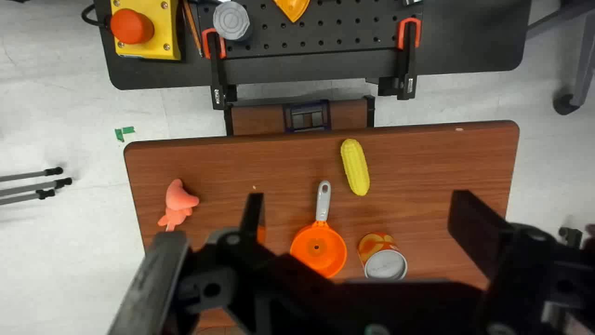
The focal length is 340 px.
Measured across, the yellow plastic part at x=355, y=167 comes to 33mm.
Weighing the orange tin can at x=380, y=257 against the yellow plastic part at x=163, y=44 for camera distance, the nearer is the yellow plastic part.
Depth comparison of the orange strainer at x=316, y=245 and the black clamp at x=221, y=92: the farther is the orange strainer.
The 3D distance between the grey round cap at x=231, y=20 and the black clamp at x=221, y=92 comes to 94mm.
